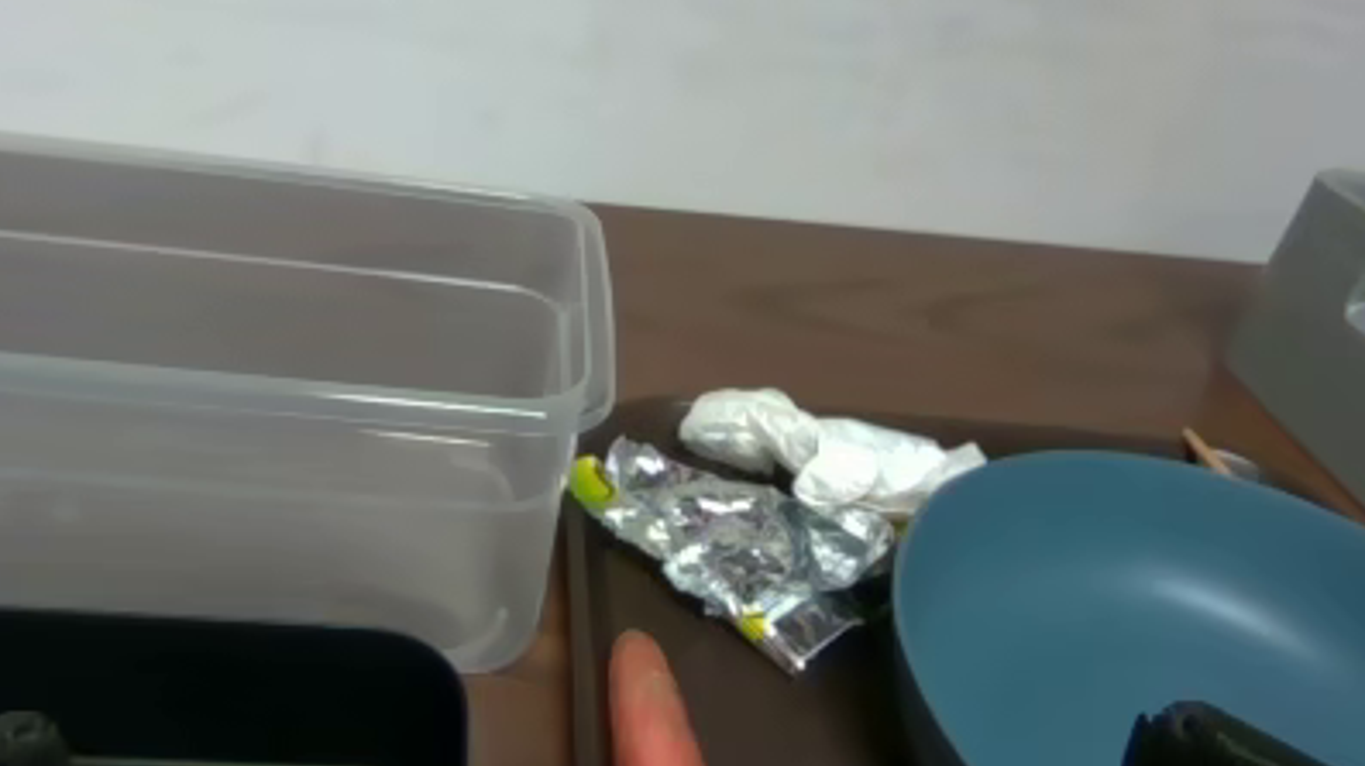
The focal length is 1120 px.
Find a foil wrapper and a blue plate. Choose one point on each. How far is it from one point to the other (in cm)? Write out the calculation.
Foil wrapper: at (761, 554), depth ≈ 34.9 cm
Blue plate: at (1122, 582), depth ≈ 36.5 cm
Gap across the image ≈ 12.2 cm
Depth gap = 36.5 − 34.9 = 1.6 cm
Total distance = √(gap across the image² + depth gap²) = √(12.2² + 1.6²) = 12.3 cm
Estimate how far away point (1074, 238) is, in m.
0.661
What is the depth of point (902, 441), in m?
0.411
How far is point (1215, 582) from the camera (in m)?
0.364
